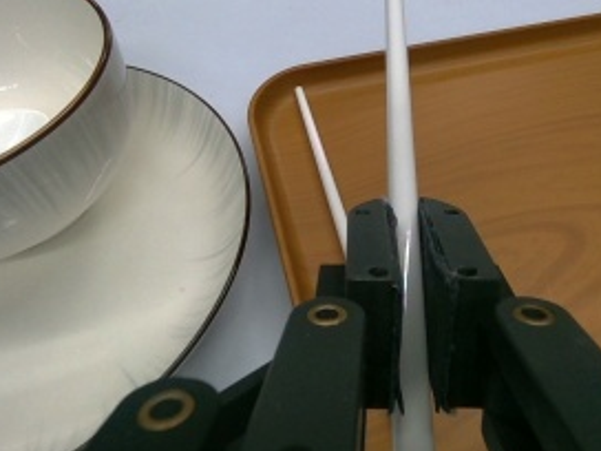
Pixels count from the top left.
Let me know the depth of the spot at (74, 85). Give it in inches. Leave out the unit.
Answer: 8.0
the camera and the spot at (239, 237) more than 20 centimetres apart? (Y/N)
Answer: N.
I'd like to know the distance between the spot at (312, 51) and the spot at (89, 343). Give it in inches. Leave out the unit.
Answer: 7.2
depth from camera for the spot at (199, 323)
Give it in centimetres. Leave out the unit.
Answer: 15.0
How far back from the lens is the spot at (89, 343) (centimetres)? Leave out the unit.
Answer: 17.2
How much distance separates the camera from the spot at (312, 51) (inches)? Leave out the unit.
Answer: 10.4
